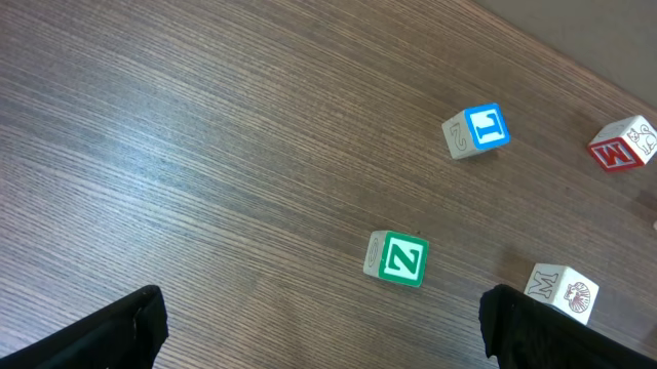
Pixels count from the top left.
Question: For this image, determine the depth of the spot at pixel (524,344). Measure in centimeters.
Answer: 8.0 centimeters.

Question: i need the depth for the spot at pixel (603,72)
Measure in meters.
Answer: About 0.310 meters.

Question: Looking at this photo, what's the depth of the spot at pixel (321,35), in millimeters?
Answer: Somewhere near 262 millimeters.

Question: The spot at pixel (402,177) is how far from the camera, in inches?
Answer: Its depth is about 10.0 inches.

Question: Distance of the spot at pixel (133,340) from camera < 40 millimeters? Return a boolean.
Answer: False

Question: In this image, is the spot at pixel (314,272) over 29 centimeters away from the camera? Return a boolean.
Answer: False

